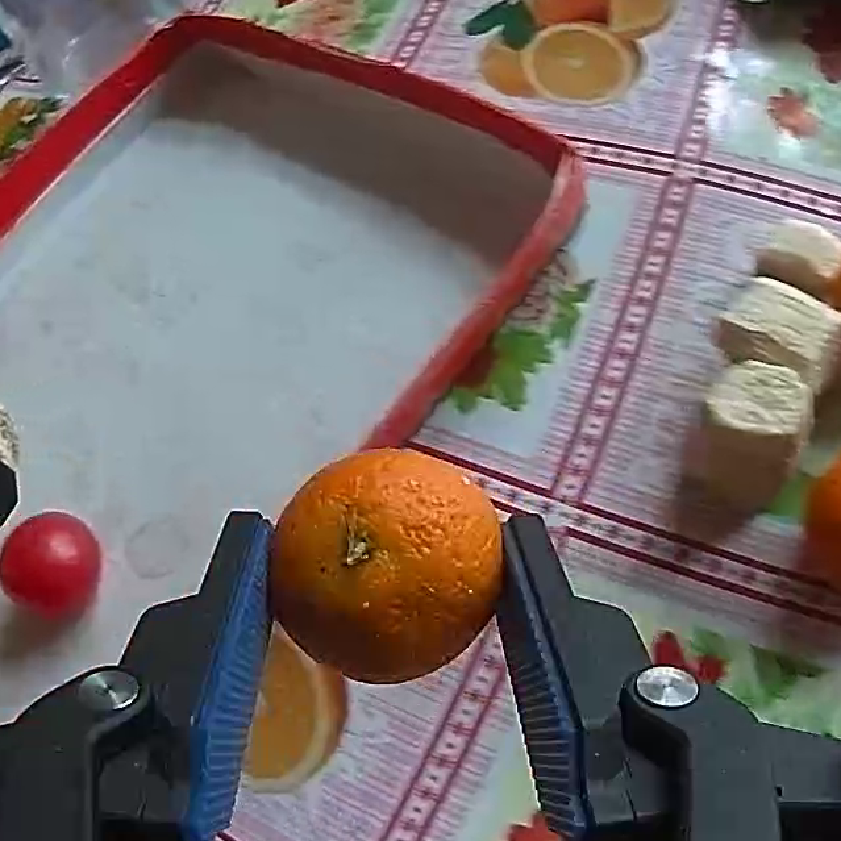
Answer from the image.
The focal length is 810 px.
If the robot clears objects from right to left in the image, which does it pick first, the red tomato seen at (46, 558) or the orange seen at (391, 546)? The orange.
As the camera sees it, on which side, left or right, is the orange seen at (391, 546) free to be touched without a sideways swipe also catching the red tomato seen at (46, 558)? Right.
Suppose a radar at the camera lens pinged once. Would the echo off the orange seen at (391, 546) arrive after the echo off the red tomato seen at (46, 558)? No.
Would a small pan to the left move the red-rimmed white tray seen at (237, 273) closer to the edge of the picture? No.
